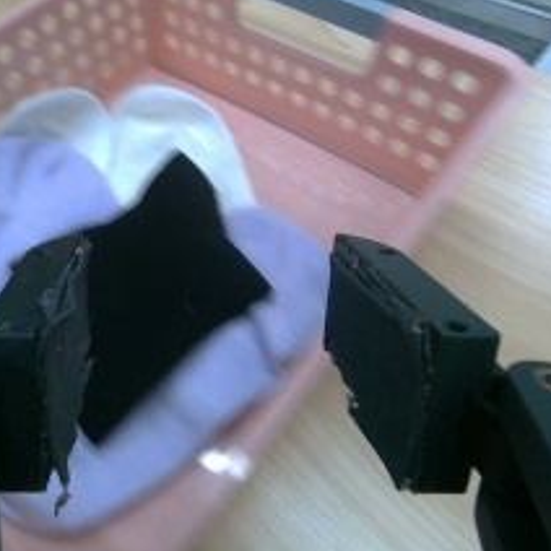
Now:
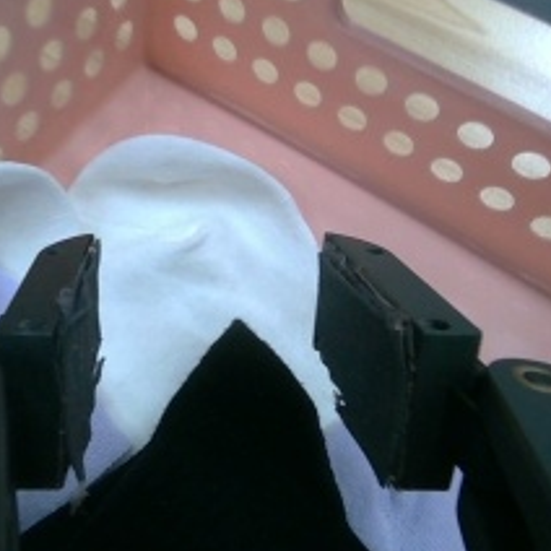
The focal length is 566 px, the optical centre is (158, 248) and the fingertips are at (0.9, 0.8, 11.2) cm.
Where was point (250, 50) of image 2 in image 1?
[202, 49]
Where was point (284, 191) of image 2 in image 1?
[217, 115]
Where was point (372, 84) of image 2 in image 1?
[255, 56]
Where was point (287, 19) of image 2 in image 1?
[215, 29]
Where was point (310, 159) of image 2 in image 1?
[235, 105]
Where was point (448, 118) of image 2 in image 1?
[289, 68]
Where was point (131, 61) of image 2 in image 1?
[144, 61]
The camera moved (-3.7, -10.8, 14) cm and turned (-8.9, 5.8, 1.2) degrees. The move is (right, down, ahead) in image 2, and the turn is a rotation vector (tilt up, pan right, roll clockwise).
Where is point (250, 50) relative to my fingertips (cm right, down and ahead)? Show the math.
Match in image 1: (202, 49)
Lens distortion: small
Without the rotation = (202, 49) rotated by (8.9, -5.8, -1.2) degrees = (140, -56)
Disparity in x = 140 - 250 = -110 px
Pixels from centre = 140 - 158 = -18 px
Depth = (focal length × move right - pixels from centre × move ahead) / disparity = (566 × (-3.7) - (-18) × 14) / (-110) = (-2094.2 - (-252)) / (-110) = -1842.2 / (-110) = 16.7 cm
Right of the camera = (x - centre x) × depth / focal length = (250 - 158) × 16.7 / 566 = 2.7 cm
Down from the camera = (y - centre y) × depth / focal length = (50 - 248) × 16.7 / 566 = -5.8 cm
From the fingertips = (right, down, depth) - fingertips = (2.7, -5.8, 16.7) - (0.9, 0.8, 11.2) = (1.8, -6.6, 5.5) cm
Between the fingers? no
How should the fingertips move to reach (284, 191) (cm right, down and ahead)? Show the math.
Match in image 1: (217, 115)
Lens distortion: small
Without the rotation = (217, 115) rotated by (8.9, -5.8, -1.2) degrees = (157, 18)
Disparity in y = 18 - 191 = -173 px
Pixels from centre = 18 - 248 = -230 px
Depth = (focal length × move down - pixels from centre × move ahead) / disparity = (566 × (-10.8) - (-230) × 14) / (-173) = (-6112.8 - (-3220)) / (-173) = -2892.8 / (-173) = 16.7 cm
Right of the camera = (x - centre x) × depth / focal length = (284 - 158) × 16.7 / 566 = 3.7 cm
Down from the camera = (y - centre y) × depth / focal length = (191 - 248) × 16.7 / 566 = -1.7 cm
From the fingertips = (right, down, depth) - fingertips = (3.7, -1.7, 16.7) - (0.9, 0.8, 11.2) = (2.8, -2.5, 5.5) cm
Between the fingers? no
